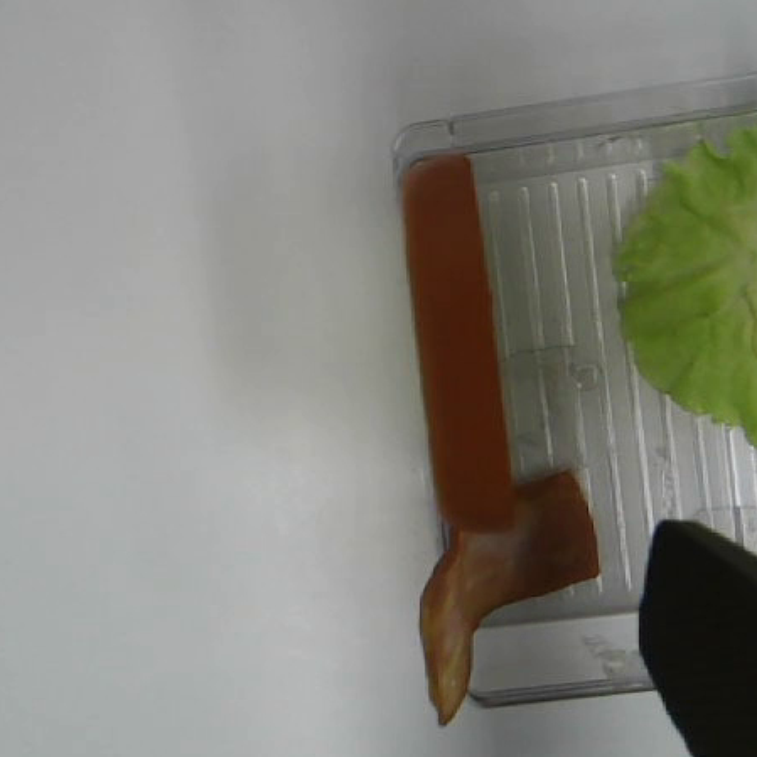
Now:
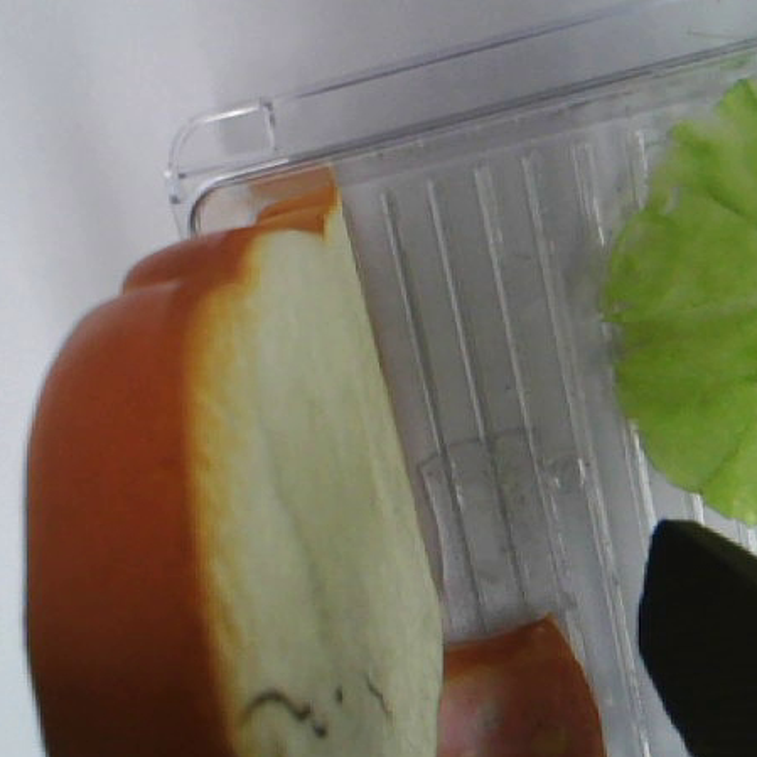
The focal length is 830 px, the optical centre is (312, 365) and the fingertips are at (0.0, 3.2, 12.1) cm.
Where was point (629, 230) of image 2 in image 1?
[635, 224]
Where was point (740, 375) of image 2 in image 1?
[695, 312]
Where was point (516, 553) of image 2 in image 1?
[550, 428]
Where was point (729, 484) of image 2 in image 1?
[686, 387]
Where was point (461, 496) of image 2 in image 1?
[517, 388]
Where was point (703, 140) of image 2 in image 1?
[678, 173]
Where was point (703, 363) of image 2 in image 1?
[674, 306]
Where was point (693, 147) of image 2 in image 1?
[672, 177]
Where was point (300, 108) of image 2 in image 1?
[467, 126]
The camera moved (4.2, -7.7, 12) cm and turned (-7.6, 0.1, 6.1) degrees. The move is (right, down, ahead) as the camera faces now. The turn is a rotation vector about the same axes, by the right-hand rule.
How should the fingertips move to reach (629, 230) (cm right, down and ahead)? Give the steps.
In image 1: (635, 224)
Lens distortion: small
With the camera's turn undone = (635, 224) rotated by (7.6, -0.1, -6.1) degrees = (621, 73)
Shift in y = 73 - 230 = -157 px
Pixels from centre = 73 - 365 = -292 px
Depth = (focal length × move down - pixels from centre × move ahead) / shift = (830 × (-7.7) - (-292) × 12) / (-157) = (-6391 - (-3504)) / (-157) = -2887 / (-157) = 18.4 cm
Right of the camera = (x - centre x) × depth / focal length = (629 - 312) × 18.4 / 830 = 7.0 cm
Down from the camera = (y - centre y) × depth / focal length = (230 - 365) × 18.4 / 830 = -3.0 cm
From the fingertips = (right, down, depth) - fingertips = (7.0, -3.0, 18.4) - (0.0, 3.2, 12.1) = (7.0, -6.2, 6.3) cm
Is that point where the fingertips would close? no
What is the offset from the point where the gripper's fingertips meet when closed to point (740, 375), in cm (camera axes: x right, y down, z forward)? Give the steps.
In image 1: (695, 312)
Lens distortion: small
With the camera's turn undone = (695, 312) rotated by (7.6, -0.1, -6.1) degrees = (687, 159)
Shift in y = 159 - 375 = -216 px
Pixels from centre = 159 - 365 = -206 px
Depth = (focal length × move down - pixels from centre × move ahead) / shift = (830 × (-7.7) - (-206) × 12) / (-216) = (-6391 - (-2472)) / (-216) = -3919 / (-216) = 18.1 cm
Right of the camera = (x - centre x) × depth / focal length = (740 - 312) × 18.1 / 830 = 9.3 cm
Down from the camera = (y - centre y) × depth / focal length = (375 - 365) × 18.1 / 830 = 0.2 cm
From the fingertips = (right, down, depth) - fingertips = (9.3, 0.2, 18.1) - (0.0, 3.2, 12.1) = (9.3, -3.0, 6.0) cm
Is that point where the fingertips would close? no
